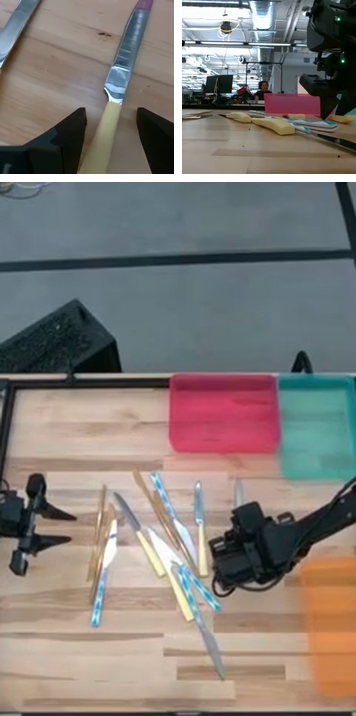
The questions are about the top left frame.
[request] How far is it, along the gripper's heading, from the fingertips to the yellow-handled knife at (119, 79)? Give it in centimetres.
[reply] 1.0 cm
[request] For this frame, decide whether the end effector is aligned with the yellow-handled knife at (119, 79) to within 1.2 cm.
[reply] No
